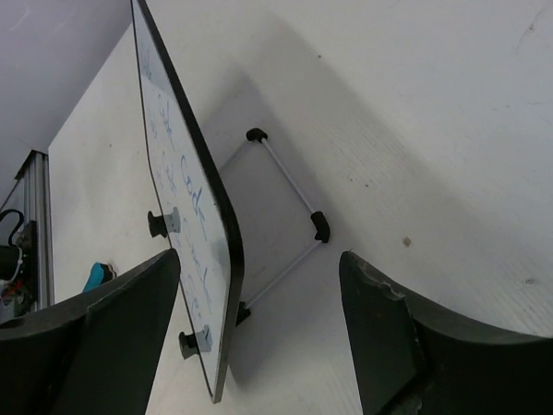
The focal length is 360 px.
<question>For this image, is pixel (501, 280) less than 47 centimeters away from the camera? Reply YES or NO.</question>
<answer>YES.</answer>
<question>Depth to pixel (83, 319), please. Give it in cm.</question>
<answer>Around 7.7 centimeters.</answer>
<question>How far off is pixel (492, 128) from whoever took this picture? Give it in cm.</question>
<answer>Around 23.8 centimeters.</answer>
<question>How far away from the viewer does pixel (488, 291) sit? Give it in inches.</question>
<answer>Around 8.3 inches.</answer>
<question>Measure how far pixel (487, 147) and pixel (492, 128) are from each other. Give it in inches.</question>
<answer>Around 0.5 inches.</answer>
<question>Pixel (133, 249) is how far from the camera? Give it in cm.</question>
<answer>Around 46.8 centimeters.</answer>
